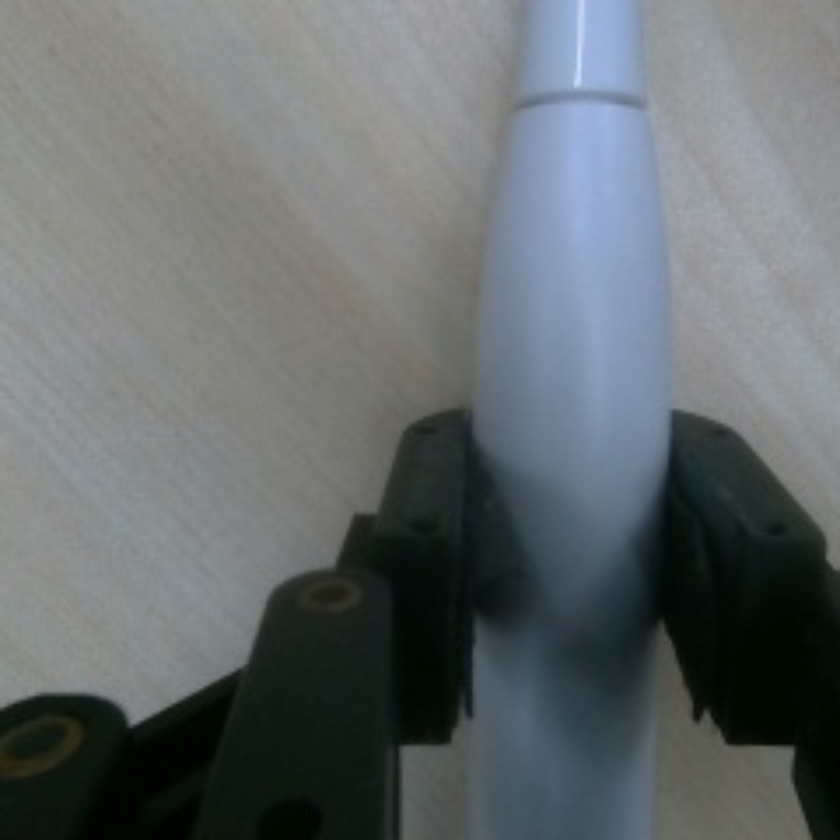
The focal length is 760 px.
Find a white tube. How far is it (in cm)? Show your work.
Position in the image: (572, 309)
Edges: (474, 419), (666, 419)
Size in the image = 666 - 474 = 192 px
Physical size ~ 2.2 cm
Depth = focal length * physical size / size in the image = 760 * 2.2 / 192 = 8.7 cm
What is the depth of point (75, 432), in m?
0.113
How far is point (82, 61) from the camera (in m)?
0.103
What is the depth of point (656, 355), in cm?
8.4
